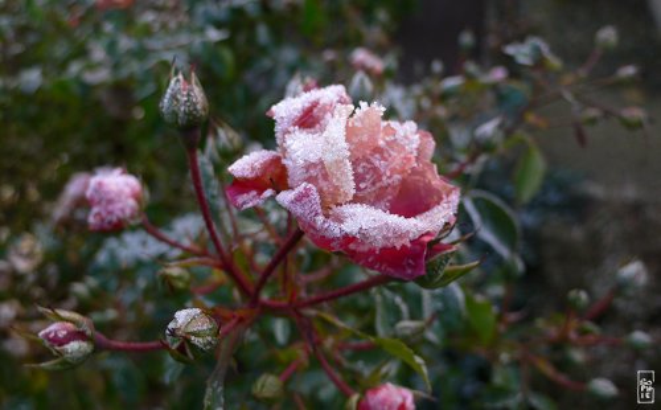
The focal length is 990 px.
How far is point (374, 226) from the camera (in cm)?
21.9
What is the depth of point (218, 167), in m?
0.30
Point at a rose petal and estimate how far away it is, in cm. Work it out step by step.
Position in the image: (369, 232)
Edges: (278, 201), (426, 245)
Size in pixels = sqrt((426 - 278)^2 + (245 - 201)^2) = 154 px
Real size ≈ 3.5 cm
Distance from the camera = focal length * real size / size in pixels = 990 * 3.5 / 154 = 22.5 cm
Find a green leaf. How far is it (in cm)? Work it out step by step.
Position in the image: (389, 348)
Edges: (317, 312), (428, 376)
Size in pixels = sqrt((428 - 317)^2 + (376 - 312)^2) = 128 px
Real size ≈ 3.4 cm
Distance from the camera = focal length * real size / size in pixels = 990 * 3.4 / 128 = 26.3 cm
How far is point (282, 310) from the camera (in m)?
0.27
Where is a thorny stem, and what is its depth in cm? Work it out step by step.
Position in the image: (212, 224)
Edges: (187, 148), (243, 294)
Size in pixels = sqrt((243 - 187)^2 + (294 - 148)^2) = 156 px
Real size ≈ 4.3 cm
Distance from the camera = focal length * real size / size in pixels = 990 * 4.3 / 156 = 27.3 cm
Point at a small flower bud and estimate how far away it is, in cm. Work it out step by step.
Position in the image: (184, 102)
Edges: (180, 72), (187, 128)
Size in pixels = sqrt((187 - 180)^2 + (128 - 72)^2) = 56 px
Real size ≈ 1.5 cm
Distance from the camera = focal length * real size / size in pixels = 990 * 1.5 / 56 = 26.5 cm
